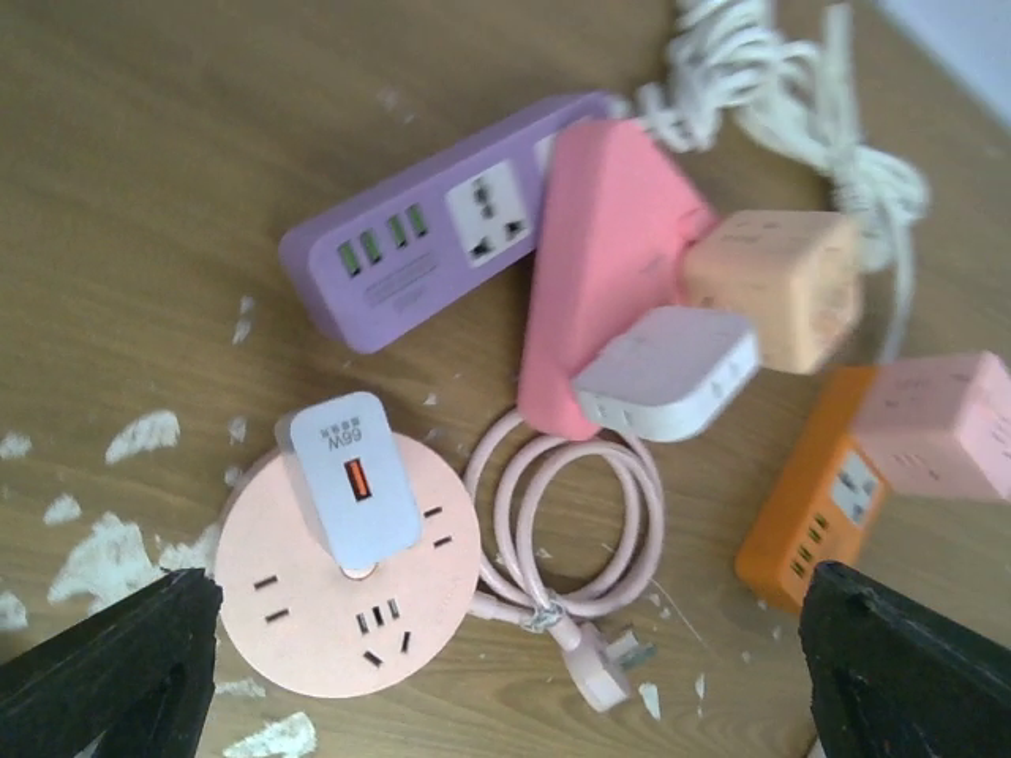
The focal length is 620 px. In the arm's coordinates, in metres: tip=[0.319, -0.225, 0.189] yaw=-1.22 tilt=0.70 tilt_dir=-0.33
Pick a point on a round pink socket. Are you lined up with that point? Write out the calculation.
Round pink socket: at (324, 632)
Where the gripper would land, going straight down: (350, 528)
Offset right in the image ≈ 0.003 m
Offset up in the image ≈ -0.044 m
Image right, in the arm's axes = (cos(yaw), sin(yaw)) = (cos(-1.22), sin(-1.22)) = (0.344, -0.939)
Image up, in the arm's axes = (-sin(yaw), cos(yaw)) = (0.939, 0.344)
Move = offset right · image right + offset up · image up = 0.003 · (0.344, -0.939) + (-0.044) · (0.939, 0.344) = (-0.040, -0.018) m
Goal = tip + move = (0.319, -0.225) + (-0.040, -0.018) = (0.279, -0.243) m
Distance to move = √((-0.040)² + (-0.018)²) = 0.044 m
Lined up (within 0.02 m)? 0.044 ≥ 0.02, so no
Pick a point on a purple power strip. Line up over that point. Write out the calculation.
Purple power strip: at (381, 261)
Where the gripper would land, going straight down: (350, 528)
Offset right in the image ≈ 0.020 m
Offset up in the image ≈ 0.093 m
Image right, in the arm's axes = (cos(yaw), sin(yaw)) = (cos(-1.22), sin(-1.22)) = (0.344, -0.939)
Image up, in the arm's axes = (-sin(yaw), cos(yaw)) = (0.939, 0.344)
Move = offset right · image right + offset up · image up = 0.020 · (0.344, -0.939) + 0.093 · (0.939, 0.344) = (0.094, 0.013) m
Goal = tip + move = (0.319, -0.225) + (0.094, 0.013) = (0.413, -0.212) m
Distance to move = √(0.094² + 0.013²) = 0.095 m
Lined up to begin with (within 0.02 m)? 0.095 ≥ 0.02, so no
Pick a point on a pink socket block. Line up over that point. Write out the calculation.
Pink socket block: at (932, 425)
Where the gripper would land, going straight down: (350, 528)
Offset right in the image ≈ 0.297 m
Offset up in the image ≈ 0.029 m
Image right, in the arm's axes = (cos(yaw), sin(yaw)) = (cos(-1.22), sin(-1.22)) = (0.344, -0.939)
Image up, in the arm's axes = (-sin(yaw), cos(yaw)) = (0.939, 0.344)
Move = offset right · image right + offset up · image up = 0.297 · (0.344, -0.939) + 0.029 · (0.939, 0.344) = (0.129, -0.269) m
Goal = tip + move = (0.319, -0.225) + (0.129, -0.269) = (0.448, -0.494) m
Distance to move = √(0.129² + (-0.269)²) = 0.298 m
Lined up to begin with (within 0.02 m)? 0.298 ≥ 0.02, so no
